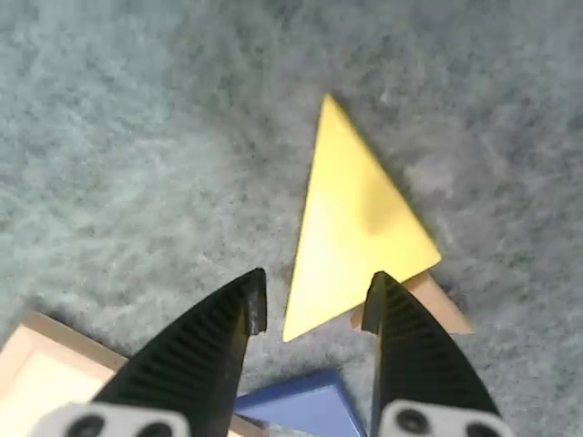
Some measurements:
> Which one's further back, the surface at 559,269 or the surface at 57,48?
surface at 559,269
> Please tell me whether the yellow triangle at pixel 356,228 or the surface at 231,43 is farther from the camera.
yellow triangle at pixel 356,228
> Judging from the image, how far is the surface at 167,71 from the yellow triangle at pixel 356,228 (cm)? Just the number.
7.9
